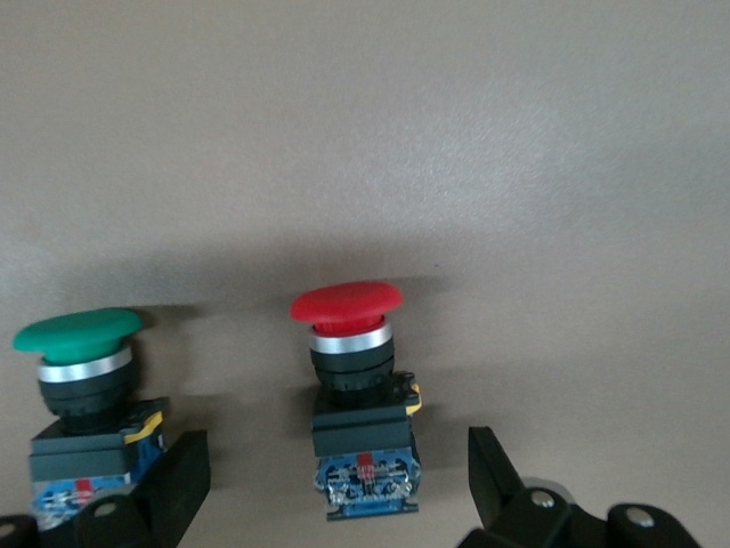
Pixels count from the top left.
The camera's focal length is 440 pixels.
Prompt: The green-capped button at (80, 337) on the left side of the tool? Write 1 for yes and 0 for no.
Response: 1

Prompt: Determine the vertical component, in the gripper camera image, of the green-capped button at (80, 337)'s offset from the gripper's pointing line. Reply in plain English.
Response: Measured in the wrist cam image, the green-capped button at (80, 337)'s vertical distance from the end effector's aim line is 40 mm up.

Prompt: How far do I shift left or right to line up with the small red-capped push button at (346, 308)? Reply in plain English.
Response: Relative to the jaws, the side-to-side position of the small red-capped push button at (346, 308) is 4 mm to the right.

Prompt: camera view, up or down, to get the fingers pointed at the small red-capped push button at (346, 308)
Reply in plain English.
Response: In my own camera frame, to point at the small red-capped push button at (346, 308) I have to go up.

